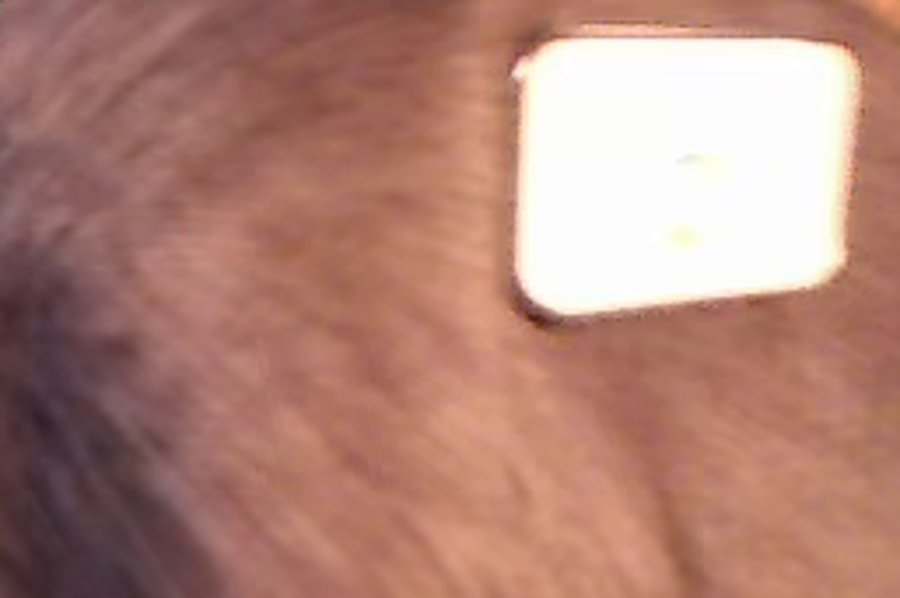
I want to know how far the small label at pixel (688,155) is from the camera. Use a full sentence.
From where the picture was taken, the small label at pixel (688,155) is about 132 mm away.
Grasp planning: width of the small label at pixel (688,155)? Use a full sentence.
Side to side, the width of the small label at pixel (688,155) is about 22 mm.
